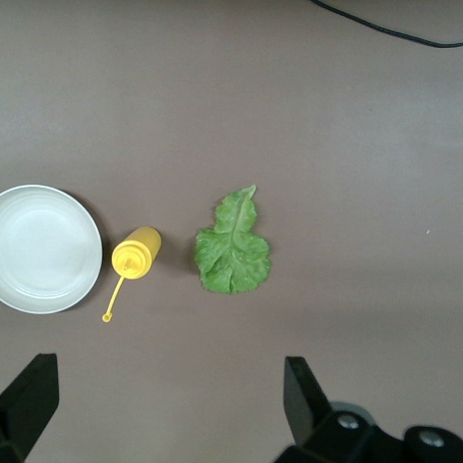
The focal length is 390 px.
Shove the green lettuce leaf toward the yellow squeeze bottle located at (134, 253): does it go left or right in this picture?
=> Left
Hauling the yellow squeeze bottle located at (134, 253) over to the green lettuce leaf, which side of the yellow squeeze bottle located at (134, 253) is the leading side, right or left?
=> Right
